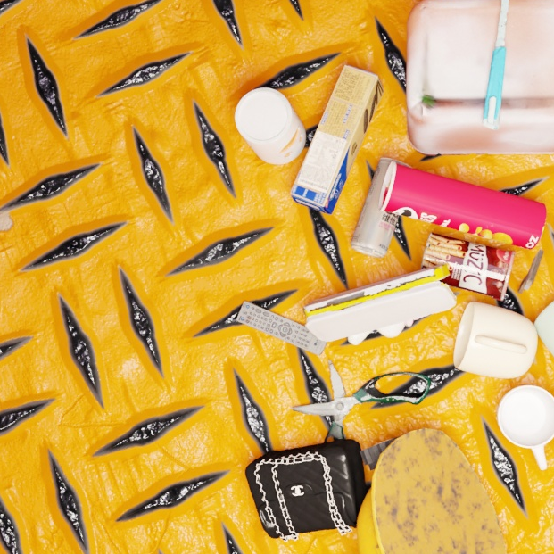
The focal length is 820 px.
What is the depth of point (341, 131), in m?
1.153
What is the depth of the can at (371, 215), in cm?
116.6
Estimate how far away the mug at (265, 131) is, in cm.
116.4
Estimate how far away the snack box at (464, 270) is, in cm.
114.0
